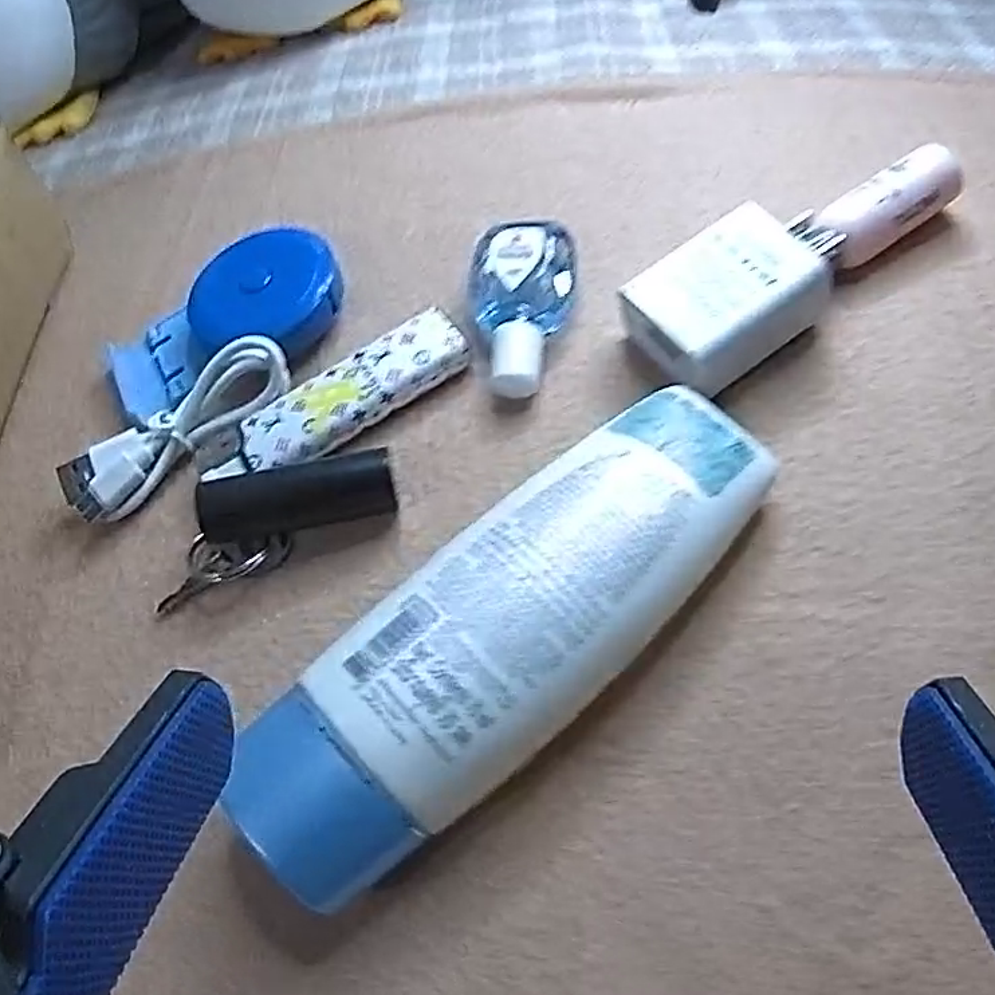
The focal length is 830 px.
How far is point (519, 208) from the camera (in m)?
0.266
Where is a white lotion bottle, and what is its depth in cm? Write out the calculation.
Position in the image: (534, 601)
Endpoints: (429, 560), (571, 723)
Apparent span = √((571 - 429)² + (723 - 560)²) = 216 px
True span ≈ 4.6 cm
Depth = focal length · true span / apparent span = 830 · 4.6 / 216 = 17.7 cm
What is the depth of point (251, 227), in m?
0.279
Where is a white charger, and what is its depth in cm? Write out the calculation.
Position in the image: (728, 299)
Endpoints: (642, 359), (807, 242)
Apparent span = √((807 - 642)² + (359 - 242)²) = 202 px
True span ≈ 5.5 cm
Depth = focal length · true span / apparent span = 830 · 5.5 / 202 = 22.6 cm
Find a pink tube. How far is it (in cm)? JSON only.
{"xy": [896, 192], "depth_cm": 22.9}
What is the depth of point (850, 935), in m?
0.145
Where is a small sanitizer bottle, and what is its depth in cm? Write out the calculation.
Position in the image: (520, 286)
Endpoints: (465, 312), (571, 312)
Apparent span = 571 - 465 = 106 px
True span ≈ 3.0 cm
Depth = focal length · true span / apparent span = 830 · 3.0 / 106 = 23.5 cm
